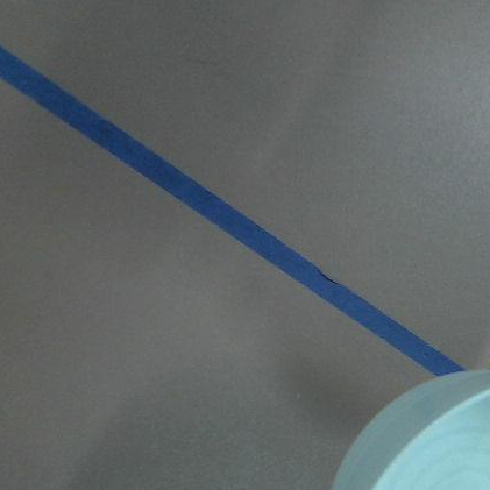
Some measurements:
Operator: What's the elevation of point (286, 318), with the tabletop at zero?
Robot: 0.0 inches.
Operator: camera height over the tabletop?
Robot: 8.8 inches.
